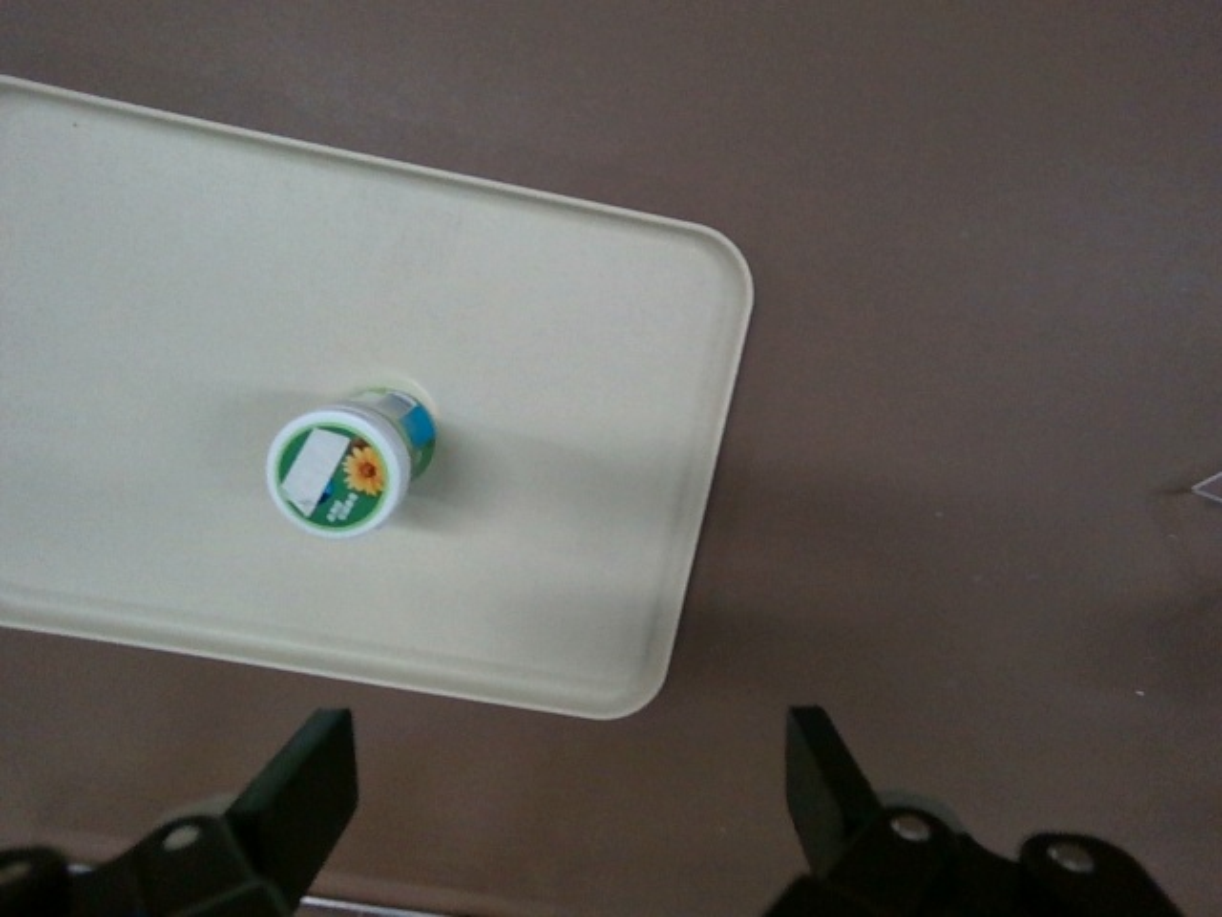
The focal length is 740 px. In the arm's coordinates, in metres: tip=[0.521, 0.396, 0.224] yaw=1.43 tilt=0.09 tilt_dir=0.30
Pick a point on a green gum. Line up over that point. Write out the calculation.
Green gum: at (342, 470)
Where the gripper would land: (586, 469)
Gap right in the image ≈ -0.097 m
Gap up in the image ≈ 0.021 m
Image right, in the arm's axes = (cos(yaw), sin(yaw)) = (cos(1.43), sin(1.43)) = (0.140, 0.990)
Image up, in the arm's axes = (-sin(yaw), cos(yaw)) = (-0.990, 0.140)
Move = gap right × image right + gap up × image up = -0.097 × (0.140, 0.990) + 0.021 × (-0.990, 0.140) = (-0.034, -0.093) m
Goal = tip + move = (0.521, 0.396) + (-0.034, -0.093) = (0.487, 0.303) m
Length of the move = √((-0.034)² + (-0.093)²) = 0.099 m
Lined up to begin with (within 0.02 m)? 0.099 ≥ 0.02, so no
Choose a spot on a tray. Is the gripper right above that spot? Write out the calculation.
Tray: at (571, 381)
Where the gripper would land: (586, 469)
Gap right in the image ≈ -0.007 m
Gap up in the image ≈ 0.047 m
Image right, in the arm's axes = (cos(yaw), sin(yaw)) = (cos(1.43), sin(1.43)) = (0.140, 0.990)
Image up, in the arm's axes = (-sin(yaw), cos(yaw)) = (-0.990, 0.140)
Move = gap right × image right + gap up × image up = -0.007 × (0.140, 0.990) + 0.047 × (-0.990, 0.140) = (-0.048, 0.000) m
Goal = tip + move = (0.521, 0.396) + (-0.048, 0.000) = (0.473, 0.396) m
Length of the move = √((-0.048)² + 0.000²) = 0.048 m
Lined up (within 0.02 m)? 0.048 ≥ 0.02, so no
